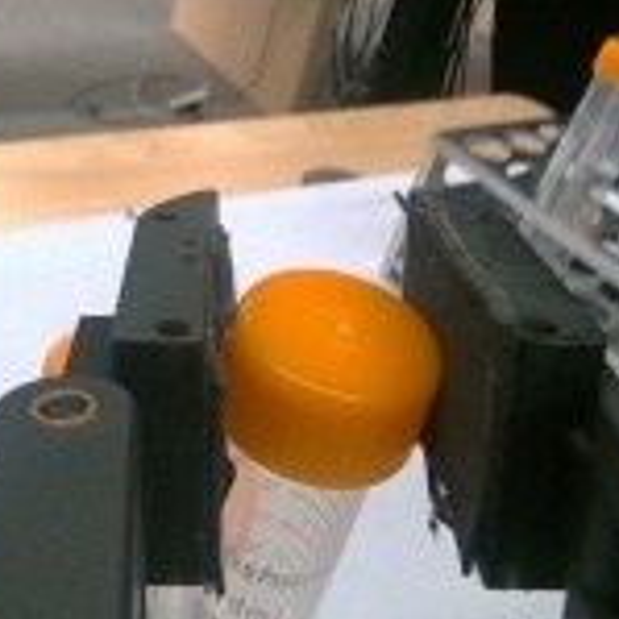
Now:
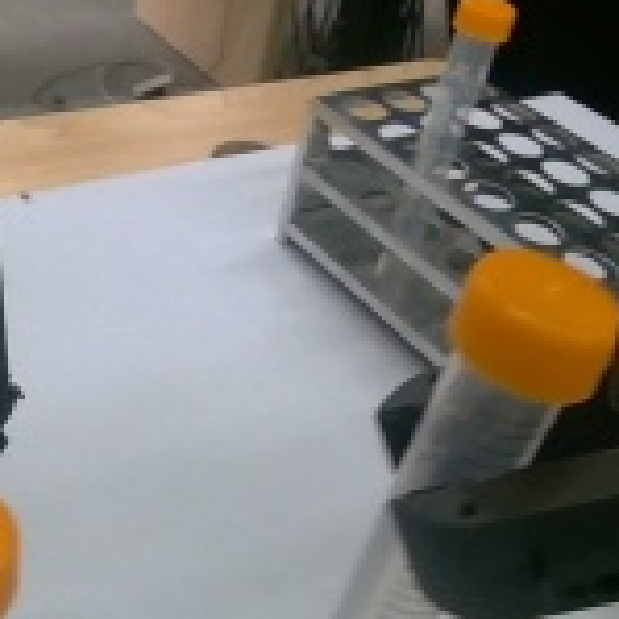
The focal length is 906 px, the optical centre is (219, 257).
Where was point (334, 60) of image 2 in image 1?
[375, 86]
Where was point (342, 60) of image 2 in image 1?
[384, 87]
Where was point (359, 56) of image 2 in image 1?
[401, 84]
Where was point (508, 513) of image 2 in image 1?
moved
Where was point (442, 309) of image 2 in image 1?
hidden
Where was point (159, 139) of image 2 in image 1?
[249, 161]
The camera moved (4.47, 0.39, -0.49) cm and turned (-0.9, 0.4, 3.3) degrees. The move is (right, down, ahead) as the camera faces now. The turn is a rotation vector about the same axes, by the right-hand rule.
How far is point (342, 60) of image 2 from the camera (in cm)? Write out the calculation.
In image 1: (384, 87)
Lens distortion: small
Without the rotation = (384, 87) rotated by (0.9, -0.4, -3.3) degrees = (368, 63)
Disparity in x = 368 - 342 = 26 px
Pixels from centre = 368 - 219 = 149 px
Depth = (focal length * move right - pixels from centre * move ahead) / disparity = (906 * 4.47 - 149 * (-0.49)) / 26 = (4049.82 - (-73.01)) / 26 = 4122.83 / 26 = 158.6 cm
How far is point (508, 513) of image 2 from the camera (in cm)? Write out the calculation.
In image 1: it moved, so can't triangulate
Depth ≈ 12.1 cm
